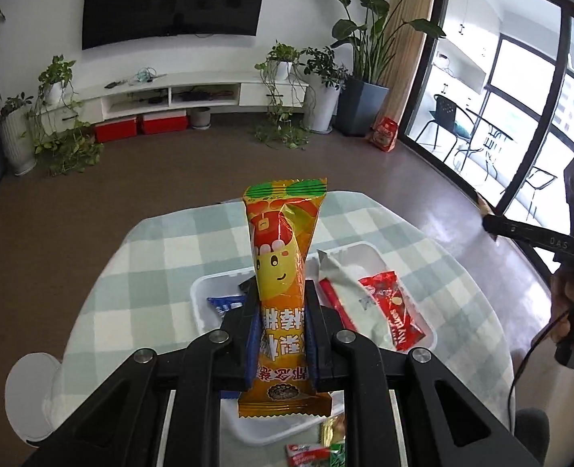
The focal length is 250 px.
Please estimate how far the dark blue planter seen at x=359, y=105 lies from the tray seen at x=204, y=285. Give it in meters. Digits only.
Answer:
2.24
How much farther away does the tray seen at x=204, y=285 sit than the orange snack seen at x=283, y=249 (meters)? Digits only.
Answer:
0.18
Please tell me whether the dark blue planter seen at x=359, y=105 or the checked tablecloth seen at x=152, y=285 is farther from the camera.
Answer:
dark blue planter
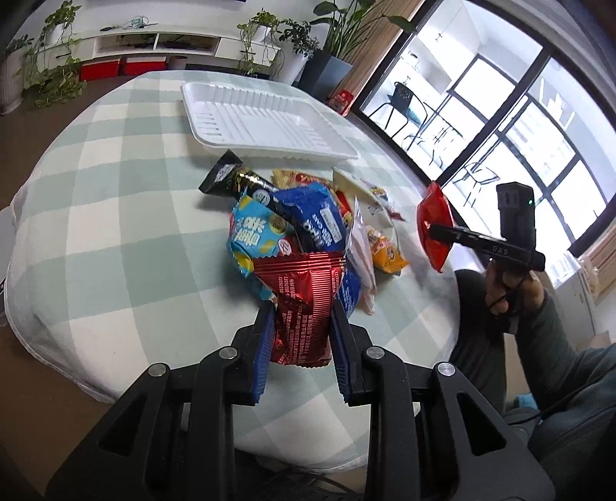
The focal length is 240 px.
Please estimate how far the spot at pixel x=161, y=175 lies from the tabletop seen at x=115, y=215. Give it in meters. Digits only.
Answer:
0.07
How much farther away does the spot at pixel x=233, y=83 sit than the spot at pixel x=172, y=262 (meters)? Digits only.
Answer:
0.25
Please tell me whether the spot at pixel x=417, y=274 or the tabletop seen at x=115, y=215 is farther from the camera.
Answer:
spot at pixel x=417, y=274
